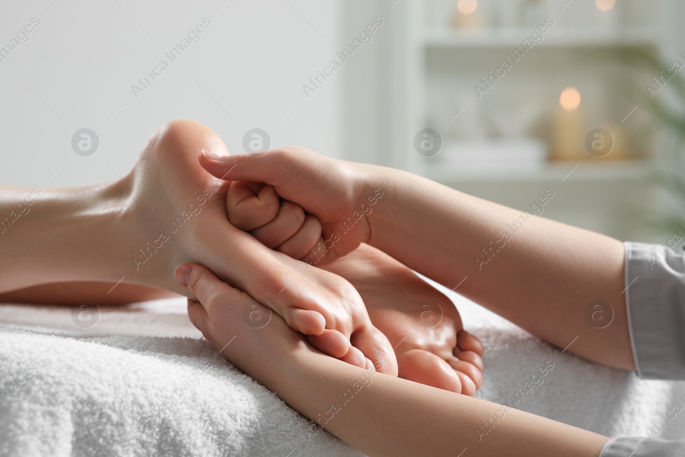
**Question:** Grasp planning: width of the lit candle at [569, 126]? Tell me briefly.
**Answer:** The real width of the lit candle at [569, 126] is roughly 0.06 m.

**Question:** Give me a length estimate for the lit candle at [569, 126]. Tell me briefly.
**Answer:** In real life, the lit candle at [569, 126] is about 0.14 m long.

